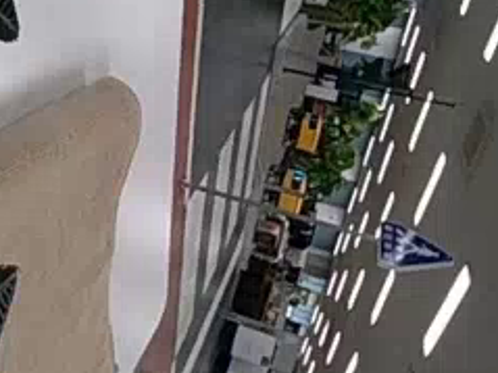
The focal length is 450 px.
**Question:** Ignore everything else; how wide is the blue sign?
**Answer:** Approximately 44 centimetres.

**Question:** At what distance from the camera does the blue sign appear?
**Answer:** Depth: 310 centimetres.

